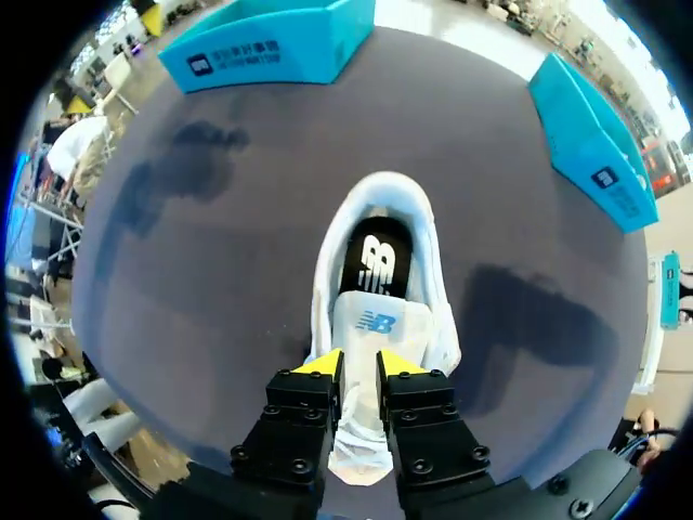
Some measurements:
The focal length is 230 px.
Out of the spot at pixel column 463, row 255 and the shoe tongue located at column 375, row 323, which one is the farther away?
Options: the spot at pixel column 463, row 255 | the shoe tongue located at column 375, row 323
the spot at pixel column 463, row 255

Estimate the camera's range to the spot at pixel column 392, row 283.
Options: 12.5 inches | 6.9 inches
6.9 inches

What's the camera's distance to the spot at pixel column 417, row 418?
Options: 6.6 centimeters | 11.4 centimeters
6.6 centimeters

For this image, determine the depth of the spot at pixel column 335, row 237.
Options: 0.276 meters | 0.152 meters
0.152 meters

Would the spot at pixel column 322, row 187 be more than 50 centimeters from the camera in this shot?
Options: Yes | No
No

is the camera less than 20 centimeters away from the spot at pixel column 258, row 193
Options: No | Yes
No

